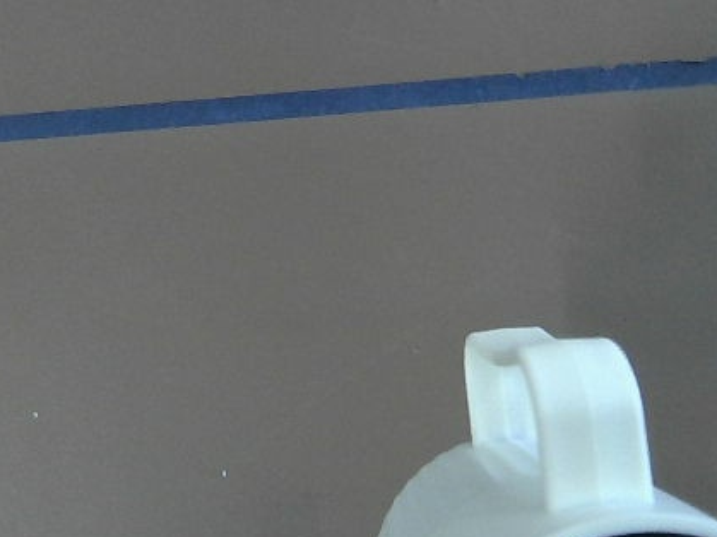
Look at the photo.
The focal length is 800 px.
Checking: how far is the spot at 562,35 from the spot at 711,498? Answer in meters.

~0.187 meters

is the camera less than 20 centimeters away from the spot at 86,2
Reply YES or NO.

NO

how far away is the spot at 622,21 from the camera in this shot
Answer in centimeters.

~29.8 centimeters

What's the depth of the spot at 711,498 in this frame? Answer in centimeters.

~31.2 centimeters

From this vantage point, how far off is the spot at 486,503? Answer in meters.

~0.216 meters

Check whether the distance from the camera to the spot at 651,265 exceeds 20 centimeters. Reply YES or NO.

YES

